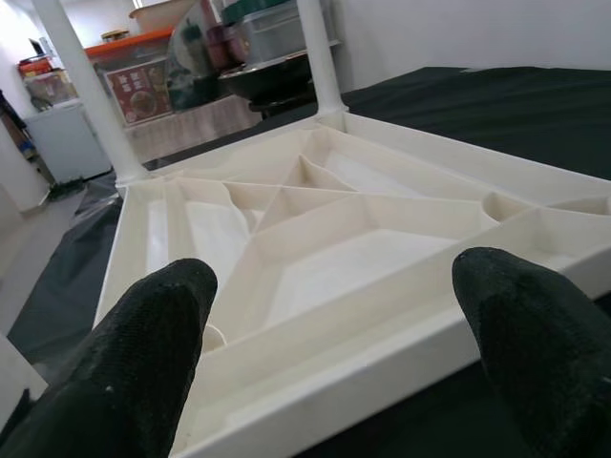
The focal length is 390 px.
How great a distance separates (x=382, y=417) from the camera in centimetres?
17.7

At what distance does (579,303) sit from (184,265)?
8.2cm

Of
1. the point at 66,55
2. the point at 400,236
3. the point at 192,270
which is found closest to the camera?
the point at 192,270

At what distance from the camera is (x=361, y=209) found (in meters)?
0.296

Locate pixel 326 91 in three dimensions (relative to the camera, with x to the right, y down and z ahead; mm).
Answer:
(29, -199, 571)

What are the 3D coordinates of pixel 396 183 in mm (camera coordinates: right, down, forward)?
(83, -41, 365)

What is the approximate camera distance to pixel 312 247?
298 millimetres

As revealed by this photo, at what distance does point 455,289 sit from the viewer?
102 millimetres

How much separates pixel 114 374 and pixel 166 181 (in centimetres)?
45.7

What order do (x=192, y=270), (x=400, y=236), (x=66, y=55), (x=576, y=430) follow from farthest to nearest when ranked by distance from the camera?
(x=66, y=55) → (x=400, y=236) → (x=192, y=270) → (x=576, y=430)

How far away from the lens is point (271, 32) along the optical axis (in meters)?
1.050

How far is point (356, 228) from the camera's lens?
0.302 metres

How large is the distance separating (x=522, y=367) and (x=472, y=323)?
18 mm

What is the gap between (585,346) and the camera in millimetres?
61

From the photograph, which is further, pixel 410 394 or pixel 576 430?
pixel 410 394

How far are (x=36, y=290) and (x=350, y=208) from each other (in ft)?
1.267

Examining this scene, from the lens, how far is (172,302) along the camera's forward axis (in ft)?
0.261

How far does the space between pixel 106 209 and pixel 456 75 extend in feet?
2.257

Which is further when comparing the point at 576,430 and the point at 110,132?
the point at 110,132

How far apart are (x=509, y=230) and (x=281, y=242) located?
152mm

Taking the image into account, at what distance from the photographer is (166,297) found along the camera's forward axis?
79 millimetres

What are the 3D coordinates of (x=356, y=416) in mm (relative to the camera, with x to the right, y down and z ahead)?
(22, 83, 171)

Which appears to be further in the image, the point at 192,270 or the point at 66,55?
the point at 66,55
